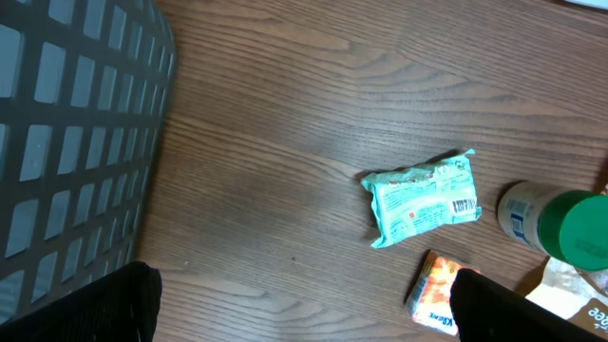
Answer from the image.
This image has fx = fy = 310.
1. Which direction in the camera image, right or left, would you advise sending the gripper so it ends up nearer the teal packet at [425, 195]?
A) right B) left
A
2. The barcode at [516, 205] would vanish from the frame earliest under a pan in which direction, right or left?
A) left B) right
A
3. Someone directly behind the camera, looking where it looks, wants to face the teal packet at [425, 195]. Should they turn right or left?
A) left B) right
B
